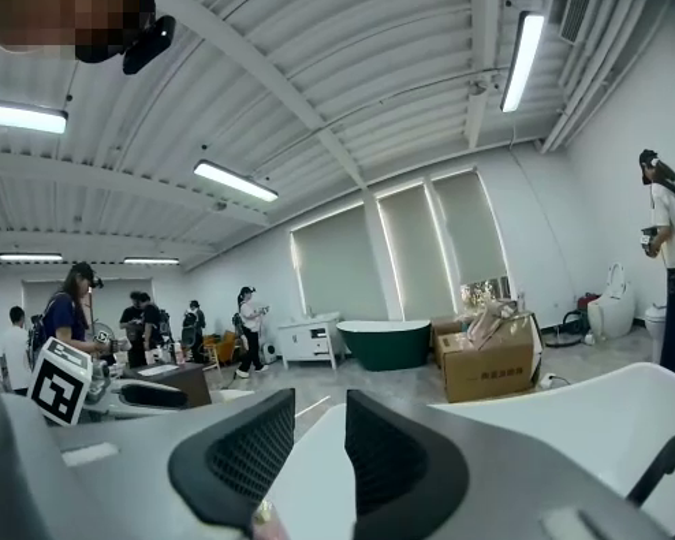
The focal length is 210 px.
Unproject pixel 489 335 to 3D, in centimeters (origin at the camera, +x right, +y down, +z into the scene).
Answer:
(128.3, 51.9, 148.7)

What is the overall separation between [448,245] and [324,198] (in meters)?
2.144

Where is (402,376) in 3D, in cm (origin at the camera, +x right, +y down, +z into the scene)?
(80.4, 126.6, 226.5)

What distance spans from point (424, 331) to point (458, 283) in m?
0.999

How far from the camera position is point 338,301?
3.595m

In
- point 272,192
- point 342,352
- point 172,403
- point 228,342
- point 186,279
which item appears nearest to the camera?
point 172,403

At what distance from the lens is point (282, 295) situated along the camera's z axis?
12.633 feet

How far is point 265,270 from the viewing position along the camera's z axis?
4002mm

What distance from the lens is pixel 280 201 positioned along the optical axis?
3.569m

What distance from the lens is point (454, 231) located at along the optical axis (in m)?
2.973

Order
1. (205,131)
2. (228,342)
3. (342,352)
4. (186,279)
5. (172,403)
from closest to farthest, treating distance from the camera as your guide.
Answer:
(172,403) < (205,131) < (342,352) < (228,342) < (186,279)

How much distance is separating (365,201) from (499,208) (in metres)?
2.093

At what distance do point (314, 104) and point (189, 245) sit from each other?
3969mm

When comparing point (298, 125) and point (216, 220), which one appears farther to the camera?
point (216, 220)

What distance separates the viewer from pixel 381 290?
3.334 meters

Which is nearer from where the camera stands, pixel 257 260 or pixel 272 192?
pixel 272 192

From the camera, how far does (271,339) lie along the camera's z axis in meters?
3.881

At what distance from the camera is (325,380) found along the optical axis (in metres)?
2.562

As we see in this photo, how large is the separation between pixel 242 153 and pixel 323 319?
2.597 meters

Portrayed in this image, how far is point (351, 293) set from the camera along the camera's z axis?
3.514 meters

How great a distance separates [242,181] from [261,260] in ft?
6.936

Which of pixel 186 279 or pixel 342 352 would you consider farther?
pixel 186 279

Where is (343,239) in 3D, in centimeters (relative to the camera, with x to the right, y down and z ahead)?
(10.9, -52.7, 360.8)
